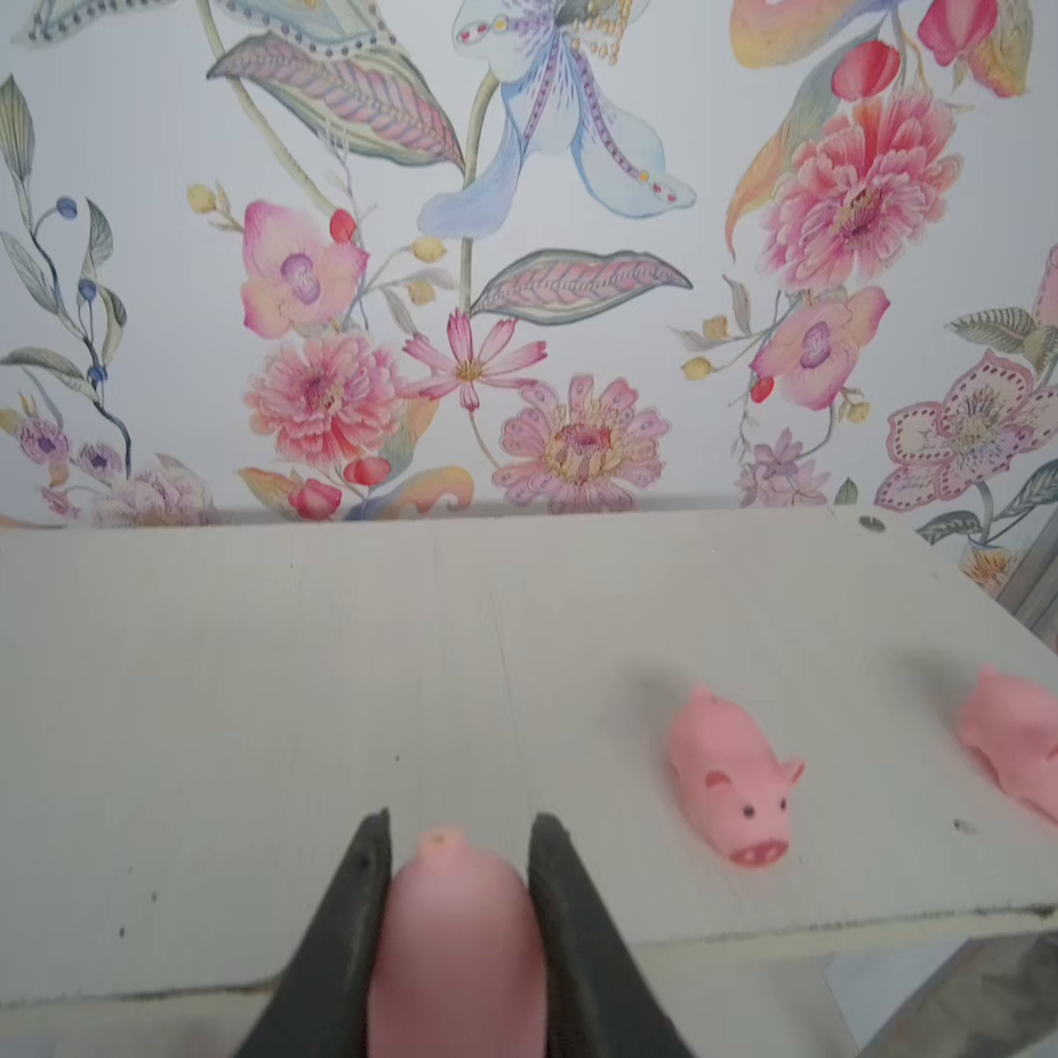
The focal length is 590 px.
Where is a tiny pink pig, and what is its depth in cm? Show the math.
Location: (732, 777)
Endpoints: (692, 825), (766, 740)
Apparent size = √((766 − 692)² + (825 − 740)²) = 113 px
Real size ≈ 3.3 cm
Distance from the camera = focal length × real size / apparent size = 590 × 3.3 / 113 = 17.2 cm
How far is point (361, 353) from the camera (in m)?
0.442
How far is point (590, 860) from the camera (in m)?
0.180
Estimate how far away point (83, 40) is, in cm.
33.2
